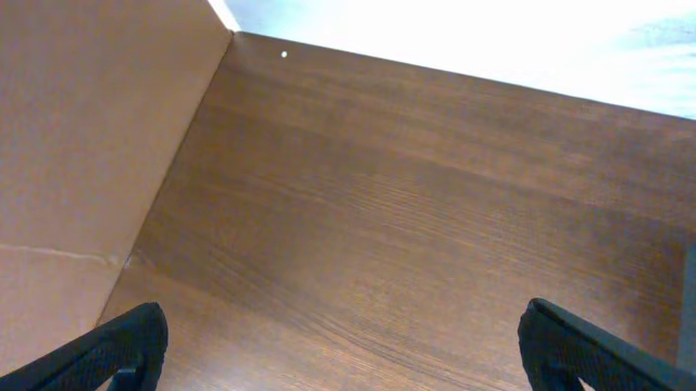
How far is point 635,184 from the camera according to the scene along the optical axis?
17.77 inches

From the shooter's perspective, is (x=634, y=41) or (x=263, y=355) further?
(x=263, y=355)

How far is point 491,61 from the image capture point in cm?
48.0

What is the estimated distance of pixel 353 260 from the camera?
1.577 ft

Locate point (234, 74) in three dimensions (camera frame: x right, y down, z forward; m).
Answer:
(-0.195, -0.209, 0.599)

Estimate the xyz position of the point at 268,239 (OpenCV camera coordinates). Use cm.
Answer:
(-11.6, 6.1, 50.8)

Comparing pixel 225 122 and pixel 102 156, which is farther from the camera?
pixel 225 122

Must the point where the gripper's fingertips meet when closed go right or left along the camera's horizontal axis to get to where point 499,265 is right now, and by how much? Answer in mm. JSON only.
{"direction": "right", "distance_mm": 194}

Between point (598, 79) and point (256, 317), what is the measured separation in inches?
21.51

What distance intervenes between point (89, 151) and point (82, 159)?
0.01m

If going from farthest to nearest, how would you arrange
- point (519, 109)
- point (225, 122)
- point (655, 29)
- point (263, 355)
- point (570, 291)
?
point (225, 122)
point (519, 109)
point (263, 355)
point (570, 291)
point (655, 29)

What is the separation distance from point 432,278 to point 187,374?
1.157 ft

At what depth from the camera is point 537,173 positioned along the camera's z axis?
474 millimetres

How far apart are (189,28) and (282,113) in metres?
0.19

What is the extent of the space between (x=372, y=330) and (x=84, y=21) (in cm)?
49.9

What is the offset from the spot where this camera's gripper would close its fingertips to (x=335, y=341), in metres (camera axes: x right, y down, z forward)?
(-0.017, 0.154, 0.360)

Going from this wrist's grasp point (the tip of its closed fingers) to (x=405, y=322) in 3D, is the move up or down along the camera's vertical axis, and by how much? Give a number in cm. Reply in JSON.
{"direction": "down", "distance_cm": 12.6}

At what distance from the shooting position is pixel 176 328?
49.3 centimetres

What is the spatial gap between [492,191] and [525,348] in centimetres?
41.7

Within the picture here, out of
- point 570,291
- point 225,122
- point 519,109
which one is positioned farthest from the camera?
point 225,122

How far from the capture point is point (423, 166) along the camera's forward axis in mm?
502

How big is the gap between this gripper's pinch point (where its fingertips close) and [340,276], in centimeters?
38.9

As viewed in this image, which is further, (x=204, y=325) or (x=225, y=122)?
(x=225, y=122)

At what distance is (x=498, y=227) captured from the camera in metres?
0.46

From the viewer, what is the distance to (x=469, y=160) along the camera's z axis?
1.622 ft

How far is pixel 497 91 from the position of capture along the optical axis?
515 mm

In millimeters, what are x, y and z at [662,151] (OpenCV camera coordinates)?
(410, -59, 457)
